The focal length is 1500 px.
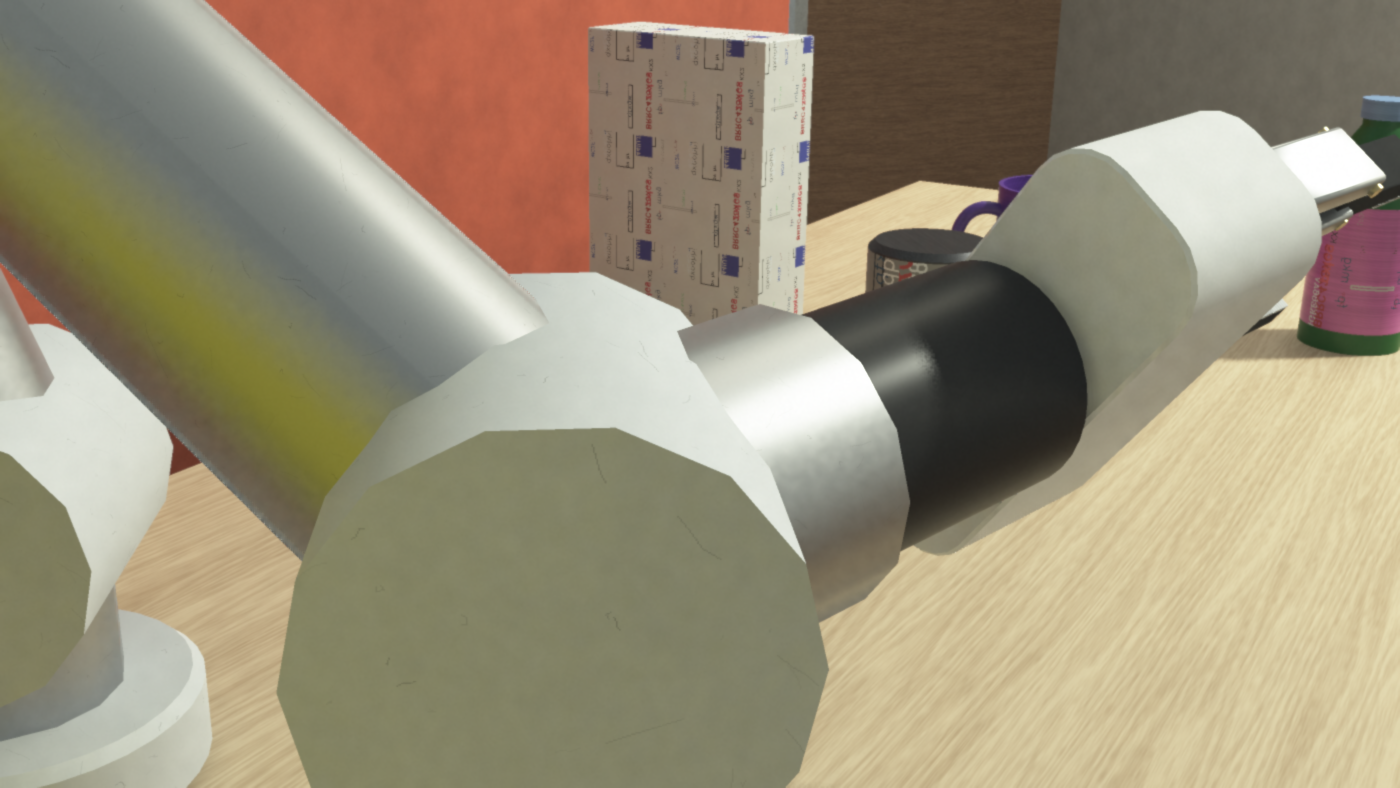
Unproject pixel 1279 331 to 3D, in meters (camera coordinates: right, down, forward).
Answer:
(0.423, -0.046, 1.099)

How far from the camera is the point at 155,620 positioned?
0.573 metres

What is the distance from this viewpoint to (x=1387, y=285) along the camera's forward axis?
3.373ft

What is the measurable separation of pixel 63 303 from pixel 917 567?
0.468 meters

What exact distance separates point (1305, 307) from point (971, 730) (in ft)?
2.037

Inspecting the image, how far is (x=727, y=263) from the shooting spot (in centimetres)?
96.4

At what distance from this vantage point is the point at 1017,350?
1.214 feet

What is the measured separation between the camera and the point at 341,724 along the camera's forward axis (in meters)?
0.269

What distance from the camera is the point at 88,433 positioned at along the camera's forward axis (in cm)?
49.2

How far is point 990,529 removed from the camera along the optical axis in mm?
441

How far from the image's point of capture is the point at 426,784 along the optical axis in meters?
0.275

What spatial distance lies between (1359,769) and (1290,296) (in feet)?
2.340

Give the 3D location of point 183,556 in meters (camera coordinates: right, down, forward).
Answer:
(-0.243, 0.076, 0.708)

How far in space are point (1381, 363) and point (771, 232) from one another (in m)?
0.435

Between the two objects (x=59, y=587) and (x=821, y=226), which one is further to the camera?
(x=821, y=226)

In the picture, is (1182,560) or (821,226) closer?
(1182,560)

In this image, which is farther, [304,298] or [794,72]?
[794,72]

